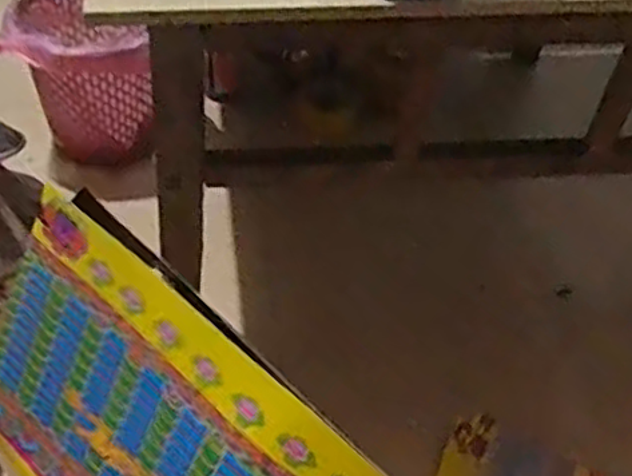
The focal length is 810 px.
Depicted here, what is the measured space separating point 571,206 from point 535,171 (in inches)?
7.73

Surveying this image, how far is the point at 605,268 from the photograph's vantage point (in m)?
1.08

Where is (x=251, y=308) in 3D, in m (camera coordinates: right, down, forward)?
(-0.084, 0.093, 1.055)

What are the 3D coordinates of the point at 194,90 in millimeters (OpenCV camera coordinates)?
(-114, -138, 758)

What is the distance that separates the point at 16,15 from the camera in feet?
3.85

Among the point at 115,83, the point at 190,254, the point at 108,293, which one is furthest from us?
the point at 115,83

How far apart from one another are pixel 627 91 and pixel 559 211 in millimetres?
269

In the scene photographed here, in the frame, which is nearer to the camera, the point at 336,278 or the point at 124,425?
the point at 124,425

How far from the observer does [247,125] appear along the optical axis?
4.798ft

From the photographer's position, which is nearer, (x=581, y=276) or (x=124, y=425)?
(x=124, y=425)

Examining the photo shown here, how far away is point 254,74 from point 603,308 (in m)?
0.70

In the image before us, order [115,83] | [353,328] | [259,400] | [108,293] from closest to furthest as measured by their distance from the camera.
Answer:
[259,400]
[108,293]
[353,328]
[115,83]

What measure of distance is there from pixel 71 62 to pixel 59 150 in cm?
17.0

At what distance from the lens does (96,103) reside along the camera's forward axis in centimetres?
120.9

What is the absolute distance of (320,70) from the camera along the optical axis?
140.7 centimetres

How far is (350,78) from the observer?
4.746 feet

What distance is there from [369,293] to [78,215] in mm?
660

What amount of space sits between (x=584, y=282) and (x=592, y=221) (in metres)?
0.09

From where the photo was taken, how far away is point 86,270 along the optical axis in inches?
13.11

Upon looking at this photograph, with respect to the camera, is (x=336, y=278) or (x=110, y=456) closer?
(x=110, y=456)

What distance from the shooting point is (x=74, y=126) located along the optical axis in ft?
4.01

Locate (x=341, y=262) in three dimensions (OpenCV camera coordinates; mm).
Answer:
(29, 29, 944)

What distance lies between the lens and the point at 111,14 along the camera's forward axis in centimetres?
61.7
